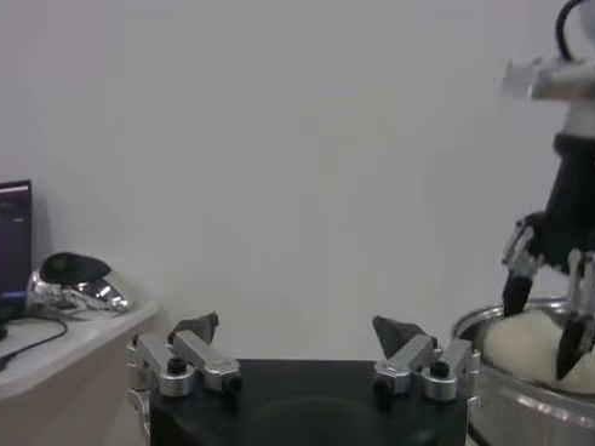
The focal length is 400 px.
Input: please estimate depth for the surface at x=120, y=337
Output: 76.5 cm
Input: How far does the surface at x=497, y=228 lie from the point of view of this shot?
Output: 65.4 cm
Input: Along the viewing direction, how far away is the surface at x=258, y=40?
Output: 69.3 cm
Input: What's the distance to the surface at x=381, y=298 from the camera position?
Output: 68.9 cm
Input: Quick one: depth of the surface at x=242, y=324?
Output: 72.8 cm
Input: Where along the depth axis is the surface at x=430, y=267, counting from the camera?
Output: 67.3 cm
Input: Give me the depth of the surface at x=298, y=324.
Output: 71.3 cm
